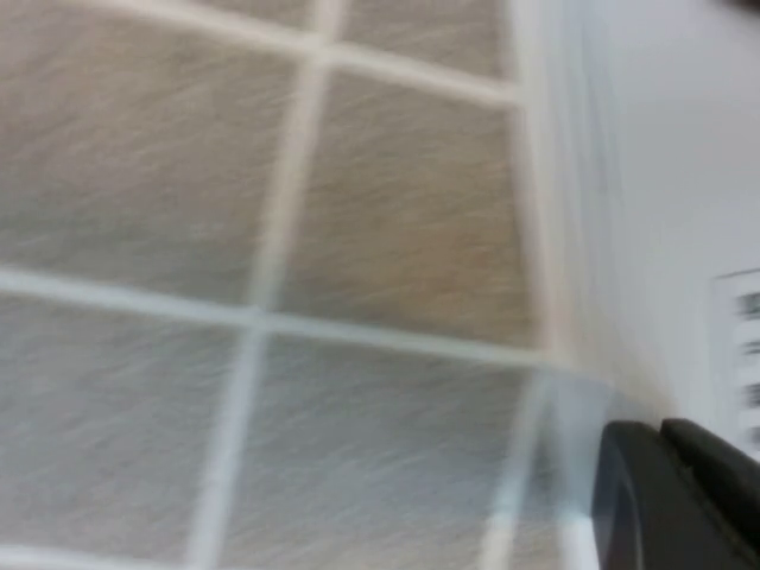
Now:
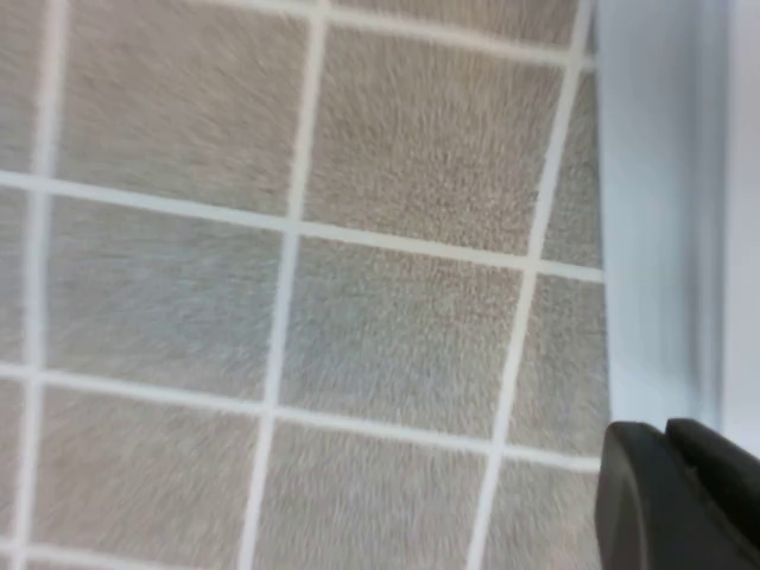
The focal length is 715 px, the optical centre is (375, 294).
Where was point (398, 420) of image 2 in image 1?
[114, 277]
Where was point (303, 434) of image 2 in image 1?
out of view
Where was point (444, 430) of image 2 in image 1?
[183, 291]
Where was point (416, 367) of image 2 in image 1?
[139, 199]
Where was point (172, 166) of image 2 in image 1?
out of view
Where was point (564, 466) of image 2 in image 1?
[347, 338]
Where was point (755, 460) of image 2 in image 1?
on the gripper
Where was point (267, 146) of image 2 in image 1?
out of view
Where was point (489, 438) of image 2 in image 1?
[247, 302]
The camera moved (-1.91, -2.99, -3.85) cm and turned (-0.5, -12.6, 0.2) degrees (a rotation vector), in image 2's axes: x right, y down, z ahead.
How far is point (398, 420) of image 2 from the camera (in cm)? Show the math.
Same point in image 1: (114, 277)
Lens distortion: small
Without the rotation = (114, 277) rotated by (0.5, 12.6, -0.2) degrees = (281, 272)
Shift in y = 272 − 420 = -148 px
Pixels from centre = 272 − 294 = -22 px
Depth = (focal length × move down − pixels from centre × move ahead) / shift = (715 × (-2.99) − (-22) × (-3.85)) / (-148) = (-2137.85 − 84.7) / (-148) = -2222.55 / (-148) = 15.0 cm
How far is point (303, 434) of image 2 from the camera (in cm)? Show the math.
Same point in image 1: out of view, so can't triangulate
Depth ≈ 15.1 cm
